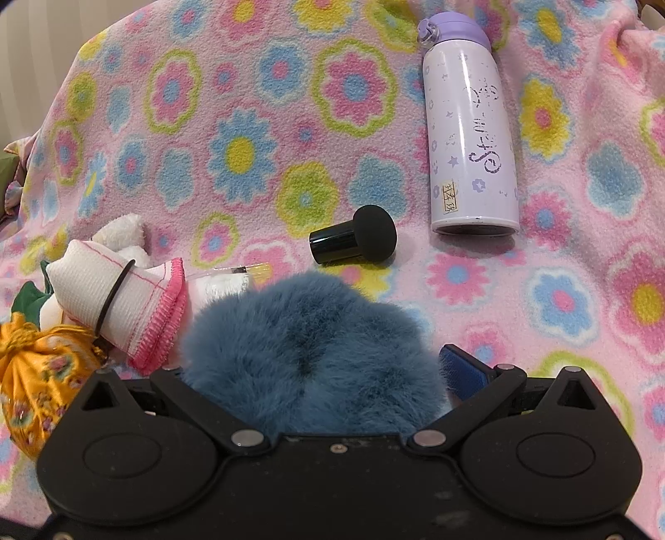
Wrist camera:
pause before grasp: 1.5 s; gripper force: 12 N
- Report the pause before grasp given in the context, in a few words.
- 1.5 s
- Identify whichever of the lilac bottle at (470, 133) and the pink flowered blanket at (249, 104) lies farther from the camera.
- The pink flowered blanket.
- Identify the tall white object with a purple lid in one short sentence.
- It is a bottle.
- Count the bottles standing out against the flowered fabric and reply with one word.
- One
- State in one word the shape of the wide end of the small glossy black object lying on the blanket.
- Round
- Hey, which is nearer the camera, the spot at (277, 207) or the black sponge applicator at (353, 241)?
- The black sponge applicator at (353, 241).
